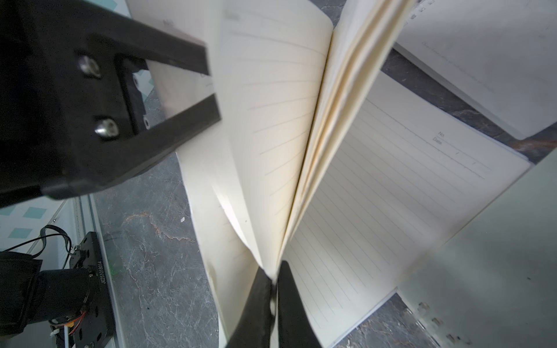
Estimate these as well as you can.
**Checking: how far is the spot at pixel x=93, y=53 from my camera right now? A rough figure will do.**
about 7 centimetres

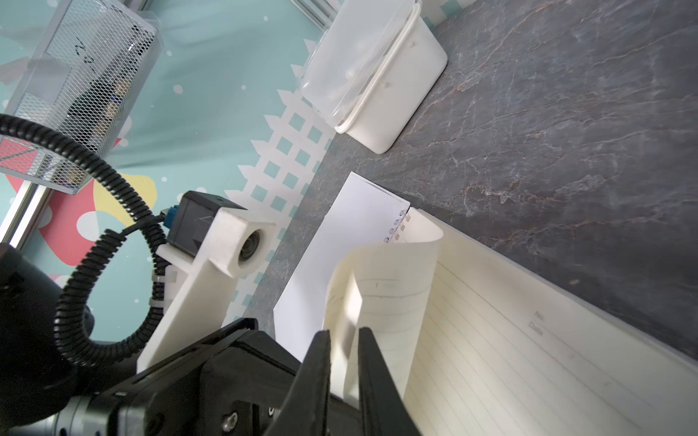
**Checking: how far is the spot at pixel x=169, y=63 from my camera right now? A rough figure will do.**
about 46 centimetres

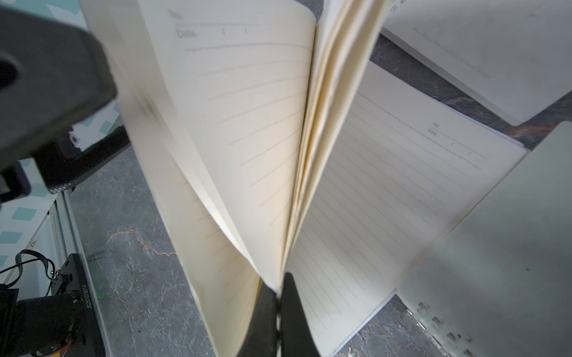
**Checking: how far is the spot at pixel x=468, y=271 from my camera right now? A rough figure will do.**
about 14 centimetres

